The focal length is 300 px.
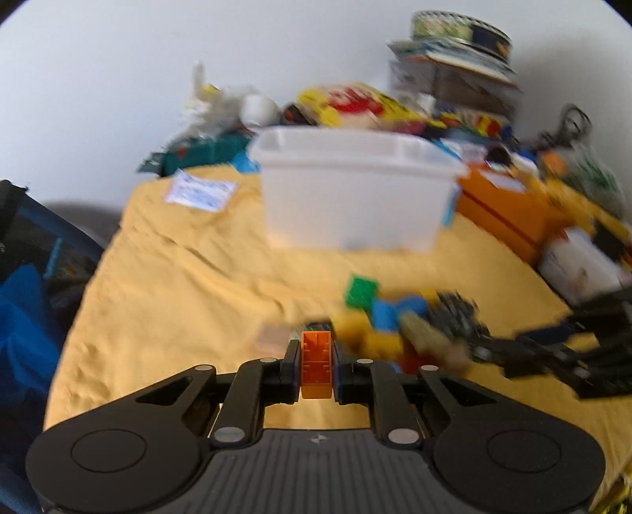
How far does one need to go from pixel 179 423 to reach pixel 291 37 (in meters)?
0.842

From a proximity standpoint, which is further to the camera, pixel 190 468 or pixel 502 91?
pixel 502 91

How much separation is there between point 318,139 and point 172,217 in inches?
10.42

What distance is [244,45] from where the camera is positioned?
0.558 m

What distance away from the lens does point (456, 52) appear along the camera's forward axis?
1.413 feet

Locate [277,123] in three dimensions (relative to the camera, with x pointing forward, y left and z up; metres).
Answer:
(0.641, 0.092, 0.382)

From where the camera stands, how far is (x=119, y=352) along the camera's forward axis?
236mm

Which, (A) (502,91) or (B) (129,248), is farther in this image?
(A) (502,91)

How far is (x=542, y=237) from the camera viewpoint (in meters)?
0.364

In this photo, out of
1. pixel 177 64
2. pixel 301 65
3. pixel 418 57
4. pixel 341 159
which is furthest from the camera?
pixel 301 65

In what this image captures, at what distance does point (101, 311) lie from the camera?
26.8cm

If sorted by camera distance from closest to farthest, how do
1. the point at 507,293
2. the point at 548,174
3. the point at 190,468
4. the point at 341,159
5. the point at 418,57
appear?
the point at 190,468 < the point at 341,159 < the point at 507,293 < the point at 548,174 < the point at 418,57

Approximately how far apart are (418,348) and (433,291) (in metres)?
0.108

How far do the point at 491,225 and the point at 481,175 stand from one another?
9.7cm

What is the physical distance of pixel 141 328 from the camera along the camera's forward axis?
0.858 feet

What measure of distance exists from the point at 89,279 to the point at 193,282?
0.602m

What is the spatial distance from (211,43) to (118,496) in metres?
0.838

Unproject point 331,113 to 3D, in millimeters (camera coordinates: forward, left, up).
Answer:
(523, -34, 334)

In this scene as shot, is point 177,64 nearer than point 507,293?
No

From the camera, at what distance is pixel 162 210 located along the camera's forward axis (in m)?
0.434

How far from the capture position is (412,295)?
324mm

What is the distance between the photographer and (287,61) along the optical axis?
0.616 m

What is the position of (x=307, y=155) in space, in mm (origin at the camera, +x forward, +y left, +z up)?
(297, 7, 134)
